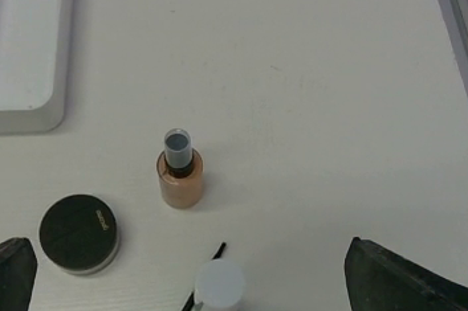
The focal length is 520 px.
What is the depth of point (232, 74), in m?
0.502
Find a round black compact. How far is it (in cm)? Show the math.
Pixel: (80, 234)
Opposite edges: (79, 195), (79, 274)
Apparent span = 274 - 195 = 79 px
Real span ≈ 6.4 cm
Distance from the camera = focal length * real span / apparent span = 520 * 6.4 / 79 = 42.1 cm
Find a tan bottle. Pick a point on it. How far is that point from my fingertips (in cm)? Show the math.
Where the fingertips would meet: pixel (186, 249), depth ≈ 14.9 cm
Tan bottle: pixel (180, 162), depth ≈ 37.9 cm
Forward = object depth - fingertip depth = 37.9 - 14.9 = 23.0 cm
Right of the fingertips ≈ -0.4 cm
Down from the fingertips ≈ -3.1 cm
Total distance = sqrt(forward^2 + right^2 + down^2) = sqrt(23.0^2 + (-0.4)^2 + (-3.1)^2) = 23.2 cm
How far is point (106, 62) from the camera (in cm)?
50.9
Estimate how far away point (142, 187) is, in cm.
45.7
